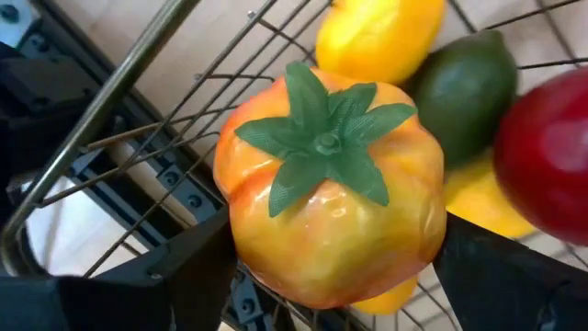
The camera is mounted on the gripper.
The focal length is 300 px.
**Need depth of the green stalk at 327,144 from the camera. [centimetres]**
8 centimetres

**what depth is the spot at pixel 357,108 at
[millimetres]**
82 millimetres

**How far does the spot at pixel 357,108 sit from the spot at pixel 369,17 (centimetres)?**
6 centimetres

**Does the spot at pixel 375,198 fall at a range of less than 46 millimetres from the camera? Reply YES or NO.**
NO

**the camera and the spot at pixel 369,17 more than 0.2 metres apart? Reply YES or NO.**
NO

